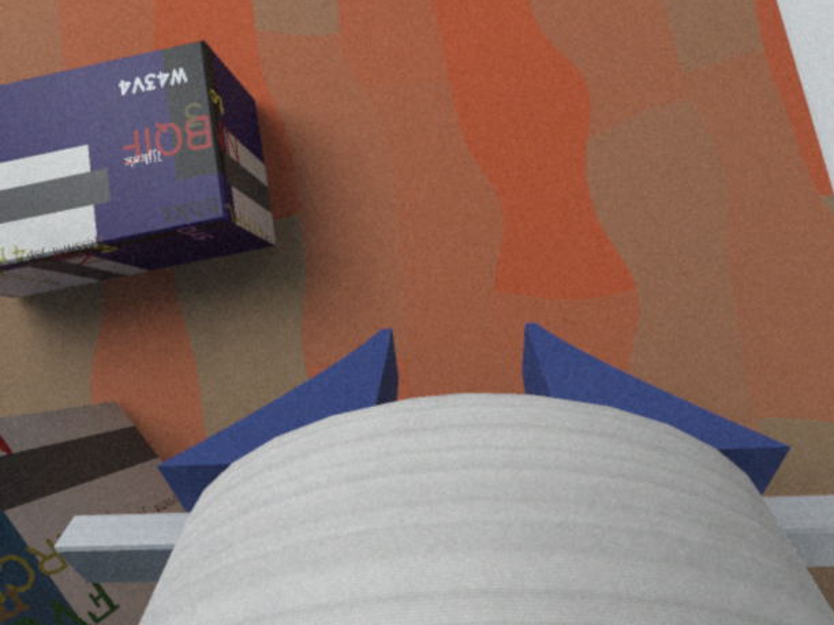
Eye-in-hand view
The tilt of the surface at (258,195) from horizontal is 90 degrees.
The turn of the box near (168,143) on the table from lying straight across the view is 10 degrees.
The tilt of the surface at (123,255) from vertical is 0 degrees.
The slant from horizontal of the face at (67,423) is 90 degrees.
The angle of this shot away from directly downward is 8 degrees.
